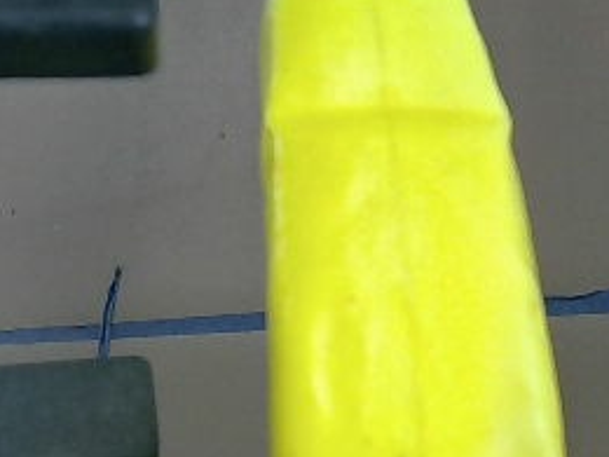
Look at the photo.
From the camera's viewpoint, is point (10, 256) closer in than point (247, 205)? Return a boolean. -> False
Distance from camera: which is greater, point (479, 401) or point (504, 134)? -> point (504, 134)
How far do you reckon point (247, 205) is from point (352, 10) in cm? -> 44.2
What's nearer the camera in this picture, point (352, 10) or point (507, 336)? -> point (507, 336)
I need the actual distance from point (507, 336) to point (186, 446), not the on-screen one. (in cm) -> 46.1
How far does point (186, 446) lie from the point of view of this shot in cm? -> 57.4
